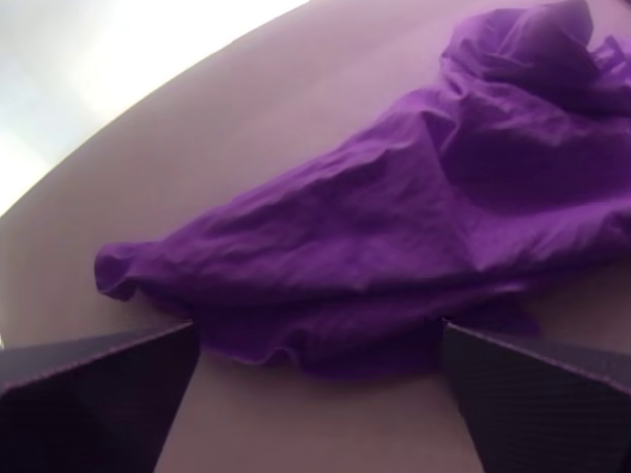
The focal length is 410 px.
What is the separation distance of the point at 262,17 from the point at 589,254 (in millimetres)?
434

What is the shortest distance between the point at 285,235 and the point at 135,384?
0.683ft

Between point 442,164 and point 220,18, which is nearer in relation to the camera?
point 442,164

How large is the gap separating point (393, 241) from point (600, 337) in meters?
0.190

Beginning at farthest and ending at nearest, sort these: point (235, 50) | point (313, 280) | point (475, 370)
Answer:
point (235, 50) → point (313, 280) → point (475, 370)

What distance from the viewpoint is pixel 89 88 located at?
0.467 metres

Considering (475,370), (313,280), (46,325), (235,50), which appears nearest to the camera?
(475,370)

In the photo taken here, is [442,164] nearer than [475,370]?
No

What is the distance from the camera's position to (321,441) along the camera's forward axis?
270 mm

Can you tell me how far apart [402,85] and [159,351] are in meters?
0.362

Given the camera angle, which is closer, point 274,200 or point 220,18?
point 274,200

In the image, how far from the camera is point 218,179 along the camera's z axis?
0.368 m

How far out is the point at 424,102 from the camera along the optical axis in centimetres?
29.5

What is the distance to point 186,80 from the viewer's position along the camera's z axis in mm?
427

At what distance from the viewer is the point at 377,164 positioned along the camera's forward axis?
27.2 cm

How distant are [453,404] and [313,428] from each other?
0.101m

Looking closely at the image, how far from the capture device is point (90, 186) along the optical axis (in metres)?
0.392

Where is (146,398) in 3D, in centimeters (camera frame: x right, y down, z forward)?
(-3.7, 3.5, 8.0)

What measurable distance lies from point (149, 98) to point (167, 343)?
1.352 ft

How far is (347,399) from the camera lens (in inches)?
11.00

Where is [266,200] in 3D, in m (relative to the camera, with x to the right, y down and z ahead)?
(-0.034, -0.025, 0.288)

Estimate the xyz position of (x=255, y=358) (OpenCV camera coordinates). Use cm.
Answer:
(-4.2, 8.6, 28.2)

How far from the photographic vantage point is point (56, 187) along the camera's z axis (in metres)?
0.401
